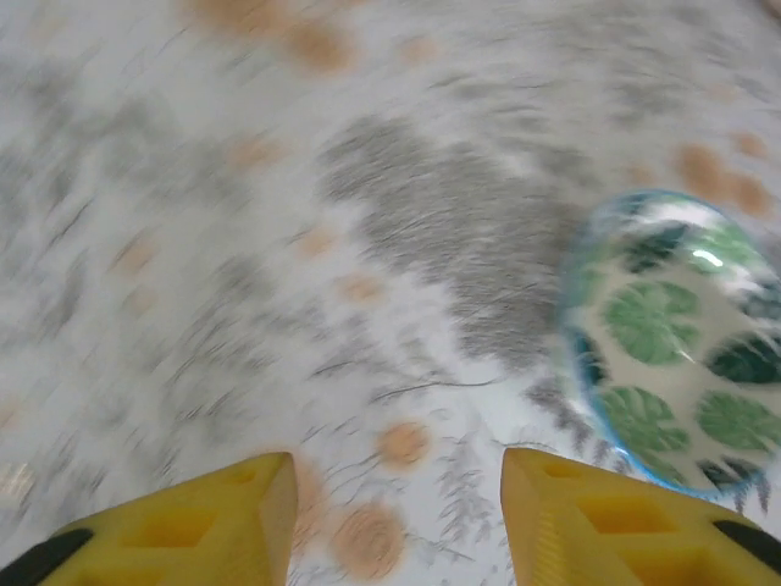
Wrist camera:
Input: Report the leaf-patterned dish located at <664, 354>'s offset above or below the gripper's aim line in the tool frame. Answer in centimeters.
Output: Down by 5.4 cm.
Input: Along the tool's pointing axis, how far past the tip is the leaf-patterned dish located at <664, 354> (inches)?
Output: 5.0 in.
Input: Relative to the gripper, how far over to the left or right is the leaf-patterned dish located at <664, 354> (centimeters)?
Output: Right by 13.2 cm.
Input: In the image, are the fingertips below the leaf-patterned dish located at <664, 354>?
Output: Yes.
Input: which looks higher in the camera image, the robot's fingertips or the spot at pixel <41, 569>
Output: The robot's fingertips.
